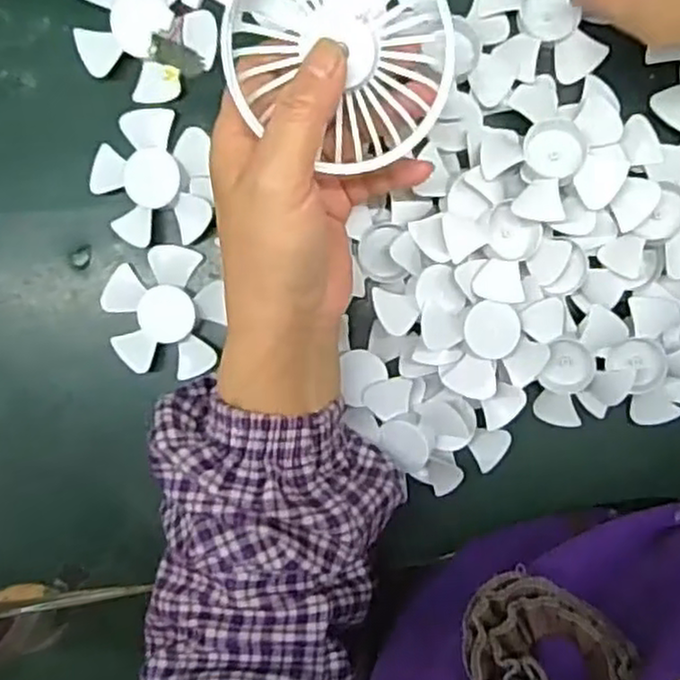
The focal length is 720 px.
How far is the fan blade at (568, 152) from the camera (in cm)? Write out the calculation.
Edge pixels: (529, 169), (616, 100)
Actual size: about 5.8 cm
Size in pixels = sqrt((616 - 529)^2 + (169 - 100)^2) = 111 px
Depth = focal length * actual size / size in pixels = 720 * 5.8 / 111 = 37.6 cm
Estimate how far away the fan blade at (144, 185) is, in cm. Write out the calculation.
Edge pixels: (143, 108), (143, 249)
Actual size: about 7.7 cm
Size in pixels = 249 - 108 = 141 px
Depth = focal length * actual size / size in pixels = 720 * 7.7 / 141 = 39.3 cm
